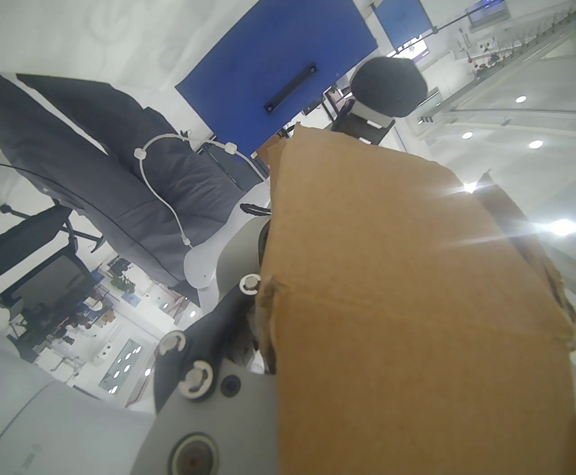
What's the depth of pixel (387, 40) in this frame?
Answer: 4057 millimetres
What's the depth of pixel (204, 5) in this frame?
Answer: 269 millimetres
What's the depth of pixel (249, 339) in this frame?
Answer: 80 millimetres
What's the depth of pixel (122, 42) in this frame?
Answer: 225 millimetres
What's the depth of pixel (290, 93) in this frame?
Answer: 465 millimetres
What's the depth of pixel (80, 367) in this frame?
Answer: 4284 millimetres
